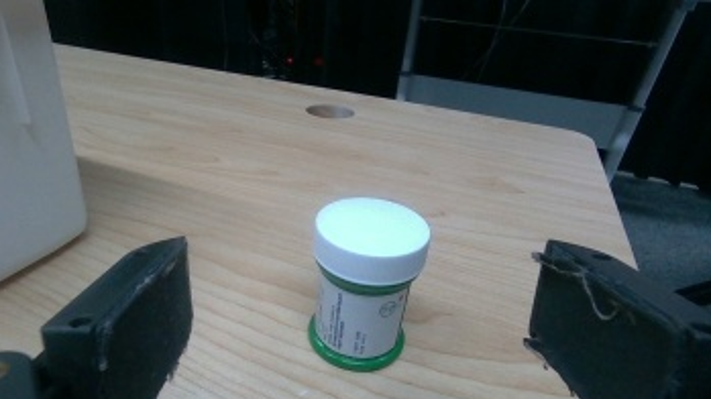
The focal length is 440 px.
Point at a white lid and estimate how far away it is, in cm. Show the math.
Position in the image: (373, 235)
Edges: (314, 241), (428, 241)
Span in pixels = 428 - 314 = 114 px
Physical span ~ 3.9 cm
Depth = focal length * physical span / span in pixels = 440 * 3.9 / 114 = 15.1 cm
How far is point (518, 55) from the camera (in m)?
1.561
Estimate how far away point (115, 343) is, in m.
0.065
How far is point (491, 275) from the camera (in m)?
0.230
